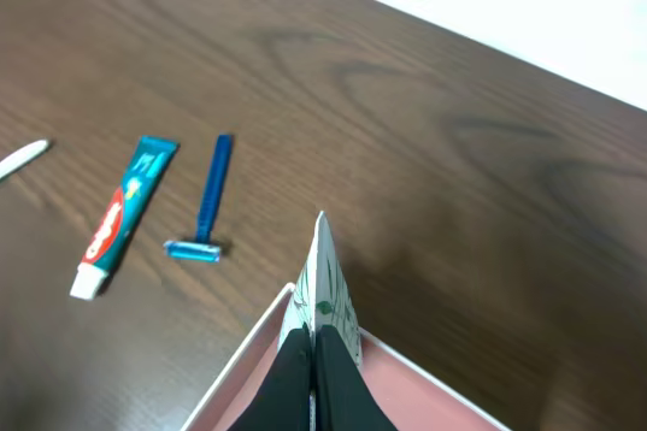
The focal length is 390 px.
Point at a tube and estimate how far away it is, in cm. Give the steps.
Position in the image: (156, 149)
Endpoints: (78, 298), (161, 139)
Apparent span = sqrt((161 - 78)**2 + (298 - 139)**2) = 179 px
Actual span ~ 14.7 cm
Distance = focal length * actual span / apparent span = 390 * 14.7 / 179 = 32.0 cm
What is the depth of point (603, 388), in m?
0.276
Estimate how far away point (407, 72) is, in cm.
37.2
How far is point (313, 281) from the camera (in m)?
0.098
